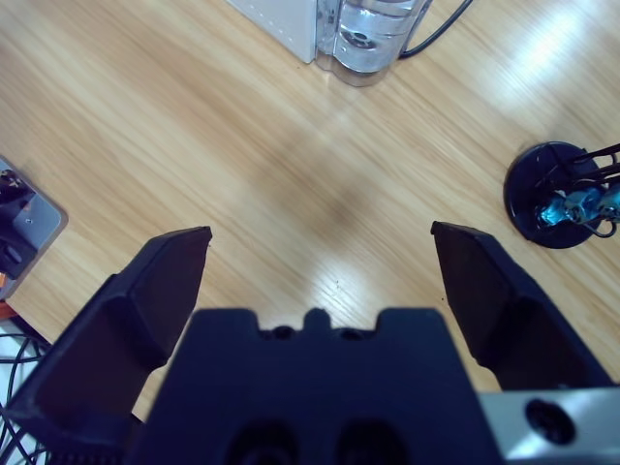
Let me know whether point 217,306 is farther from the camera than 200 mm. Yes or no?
Yes.
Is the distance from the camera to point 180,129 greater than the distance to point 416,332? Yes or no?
Yes.
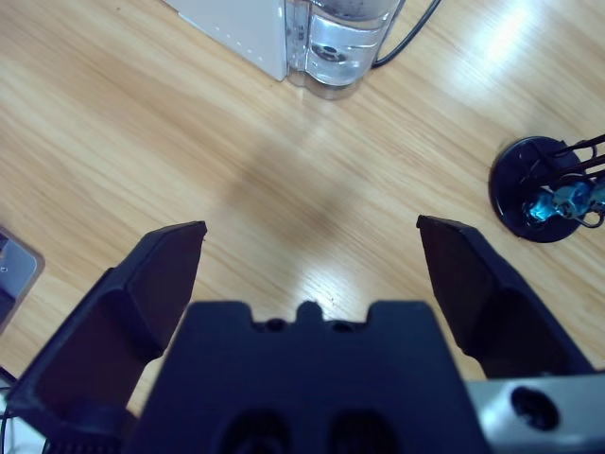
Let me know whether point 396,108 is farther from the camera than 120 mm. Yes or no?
Yes.
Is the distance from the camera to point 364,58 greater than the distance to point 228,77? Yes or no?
No.
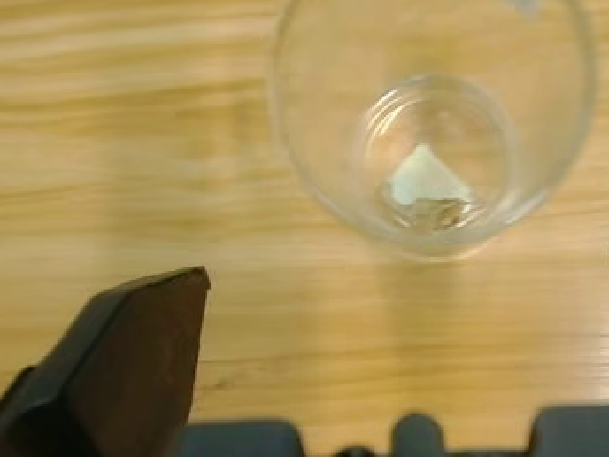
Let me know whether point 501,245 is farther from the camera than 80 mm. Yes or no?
Yes.
